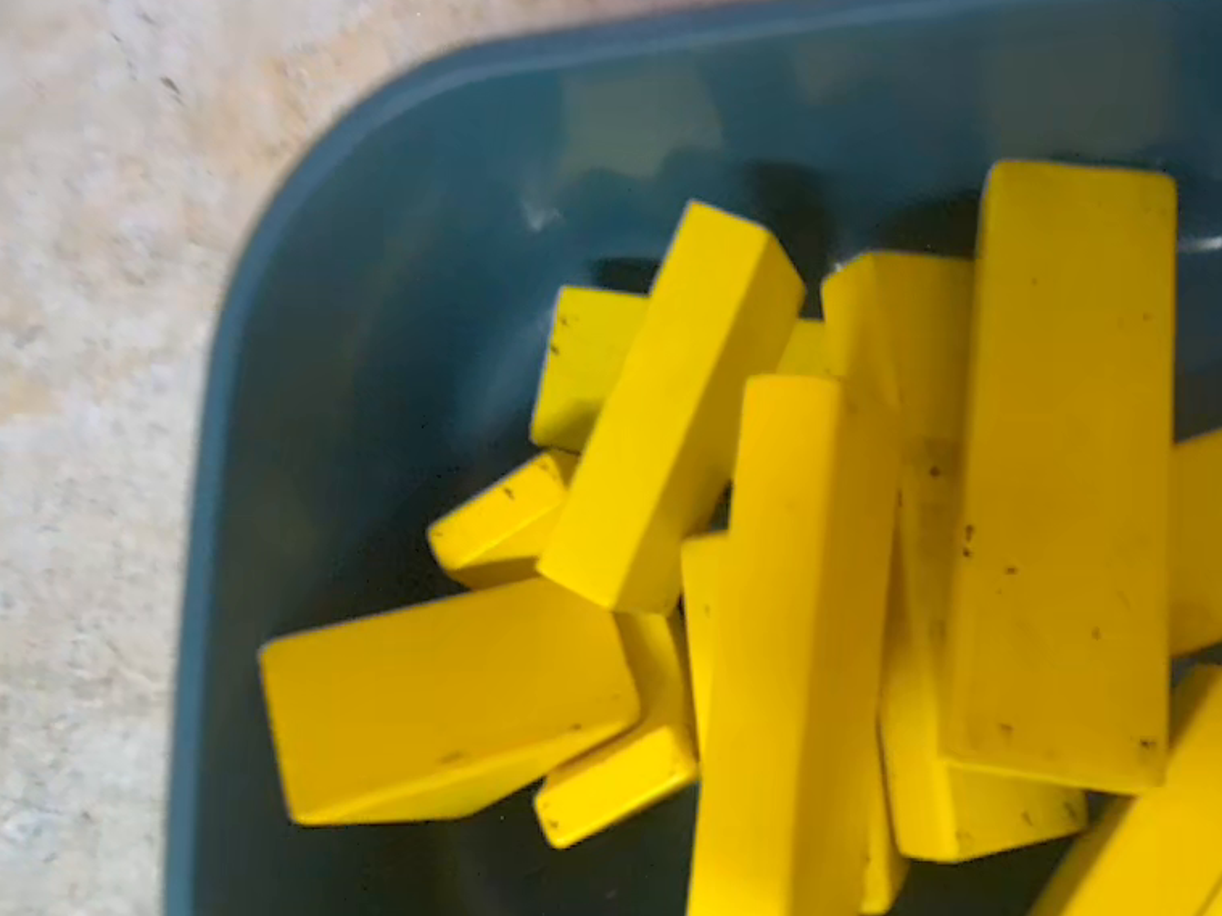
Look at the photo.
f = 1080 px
At full length, the yellow building block at (x=1061, y=474) measures close to 8.8 centimeters.
The span of the yellow building block at (x=1061, y=474) from edge to edge is 3.1 centimeters.
As far as I can tell, the yellow building block at (x=1061, y=474) is 16.2 centimeters from the camera.
